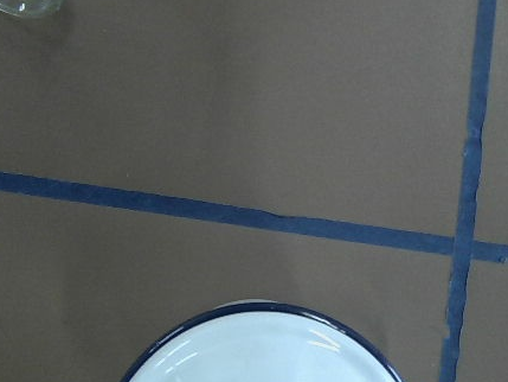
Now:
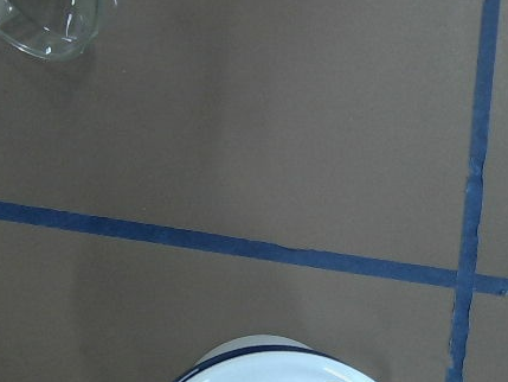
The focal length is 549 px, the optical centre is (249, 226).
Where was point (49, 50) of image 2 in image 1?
[22, 7]
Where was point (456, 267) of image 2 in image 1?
[453, 234]
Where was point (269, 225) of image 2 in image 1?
[259, 192]
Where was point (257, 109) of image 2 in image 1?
[246, 70]
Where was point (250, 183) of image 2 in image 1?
[239, 147]
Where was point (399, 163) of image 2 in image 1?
[395, 125]
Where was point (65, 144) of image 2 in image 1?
[44, 107]
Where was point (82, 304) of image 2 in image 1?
[64, 275]
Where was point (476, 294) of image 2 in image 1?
[474, 262]
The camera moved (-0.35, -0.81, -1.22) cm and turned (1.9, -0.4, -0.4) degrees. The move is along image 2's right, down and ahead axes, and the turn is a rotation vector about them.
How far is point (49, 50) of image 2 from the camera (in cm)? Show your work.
In image 1: (22, 7)
Lens distortion: small
With the camera's turn undone = (22, 7) rotated by (-1.9, 0.4, 0.4) degrees = (31, 27)
Disparity in y = 27 - 50 = -23 px
Pixels from centre = 27 - 226 = -199 px
Depth = (focal length × move down - pixels from centre × move ahead) / disparity = (549 × (-0.81) - (-199) × (-1.22)) / (-23) = (-444.69 - 242.78) / (-23) = -687.47 / (-23) = 29.9 cm
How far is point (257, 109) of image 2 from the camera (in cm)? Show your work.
In image 1: (246, 70)
Lens distortion: small
With the camera's turn undone = (246, 70) rotated by (-1.9, 0.4, 0.4) degrees = (251, 89)
Disparity in y = 89 - 109 = -20 px
Pixels from centre = 89 - 226 = -137 px
Depth = (focal length × move down - pixels from centre × move ahead) / disparity = (549 × (-0.81) - (-137) × (-1.22)) / (-20) = (-444.69 - 167.14) / (-20) = -611.83 / (-20) = 30.6 cm
